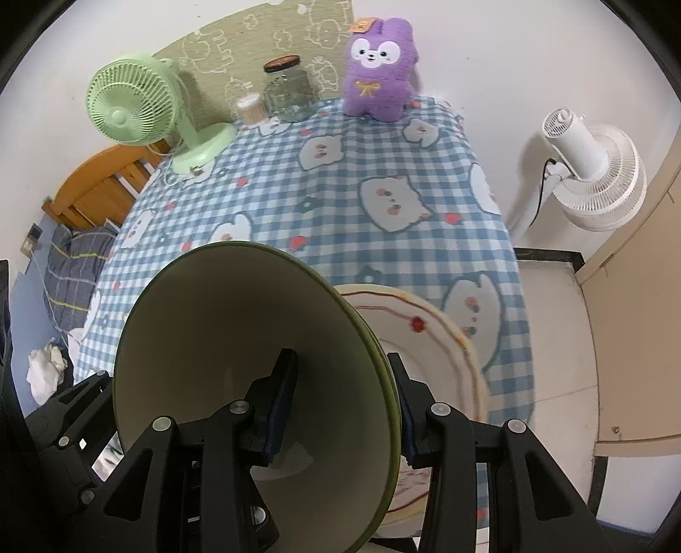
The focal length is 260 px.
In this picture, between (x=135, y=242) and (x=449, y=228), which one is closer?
(x=449, y=228)

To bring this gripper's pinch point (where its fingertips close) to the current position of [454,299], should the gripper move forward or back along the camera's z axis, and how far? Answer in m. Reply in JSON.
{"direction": "forward", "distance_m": 0.124}

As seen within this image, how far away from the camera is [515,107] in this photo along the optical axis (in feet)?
1.324

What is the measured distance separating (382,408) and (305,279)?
0.047 metres

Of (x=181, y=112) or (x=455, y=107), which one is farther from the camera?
(x=455, y=107)

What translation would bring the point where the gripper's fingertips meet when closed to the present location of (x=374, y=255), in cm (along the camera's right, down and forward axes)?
(3.9, -7.8, 16.0)

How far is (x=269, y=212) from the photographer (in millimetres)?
347

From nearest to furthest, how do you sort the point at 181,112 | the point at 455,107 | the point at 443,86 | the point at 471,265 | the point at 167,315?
1. the point at 167,315
2. the point at 471,265
3. the point at 181,112
4. the point at 443,86
5. the point at 455,107

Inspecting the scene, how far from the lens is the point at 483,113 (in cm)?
44.9

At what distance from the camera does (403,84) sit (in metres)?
0.344

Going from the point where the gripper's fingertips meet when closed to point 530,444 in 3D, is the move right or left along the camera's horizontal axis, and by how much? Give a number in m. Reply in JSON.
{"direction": "right", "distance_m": 0.056}

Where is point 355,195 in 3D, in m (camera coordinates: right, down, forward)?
(0.023, -0.130, 0.334)

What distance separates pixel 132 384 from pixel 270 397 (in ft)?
0.251

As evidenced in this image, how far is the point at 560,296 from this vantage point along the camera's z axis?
898mm

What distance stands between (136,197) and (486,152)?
45.69 inches

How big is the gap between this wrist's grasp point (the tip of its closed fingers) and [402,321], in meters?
0.090

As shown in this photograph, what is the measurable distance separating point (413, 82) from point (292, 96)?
0.264 meters

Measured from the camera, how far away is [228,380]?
12.8 cm

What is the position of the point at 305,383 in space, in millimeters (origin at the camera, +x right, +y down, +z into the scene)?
(-15, 43, 117)

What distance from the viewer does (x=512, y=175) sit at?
1.972 ft

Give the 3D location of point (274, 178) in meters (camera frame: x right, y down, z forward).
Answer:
(-0.101, -0.180, 0.379)

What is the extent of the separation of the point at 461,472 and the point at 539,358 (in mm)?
1141

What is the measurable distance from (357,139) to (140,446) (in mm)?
457

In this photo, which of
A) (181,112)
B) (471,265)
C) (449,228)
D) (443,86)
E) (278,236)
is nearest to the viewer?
(471,265)

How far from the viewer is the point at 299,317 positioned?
0.360 feet

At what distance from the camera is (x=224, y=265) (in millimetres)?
100
